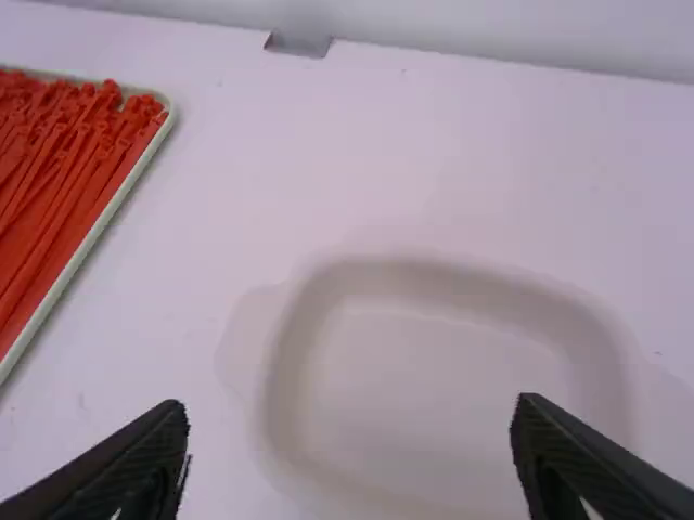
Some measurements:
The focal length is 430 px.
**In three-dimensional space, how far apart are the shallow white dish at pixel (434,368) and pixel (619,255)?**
About 15.6cm

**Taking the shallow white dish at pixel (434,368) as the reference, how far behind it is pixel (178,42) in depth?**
About 17.6cm

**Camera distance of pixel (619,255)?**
About 29.0cm

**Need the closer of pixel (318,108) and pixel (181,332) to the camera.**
Pixel (181,332)

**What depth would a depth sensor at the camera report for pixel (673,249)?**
About 29.1cm

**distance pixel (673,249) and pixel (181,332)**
About 33.8cm

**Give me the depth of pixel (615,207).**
About 31.0cm

